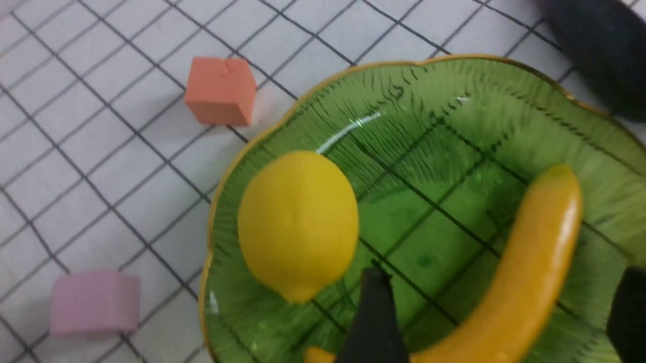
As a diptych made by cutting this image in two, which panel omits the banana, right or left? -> Left.
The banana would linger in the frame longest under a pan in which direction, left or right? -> Right.
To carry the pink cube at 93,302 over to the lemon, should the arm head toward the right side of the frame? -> Yes.
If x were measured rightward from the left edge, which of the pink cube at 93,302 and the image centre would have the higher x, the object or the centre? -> The centre.
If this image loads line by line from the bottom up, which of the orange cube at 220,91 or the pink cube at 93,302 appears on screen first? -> The pink cube.
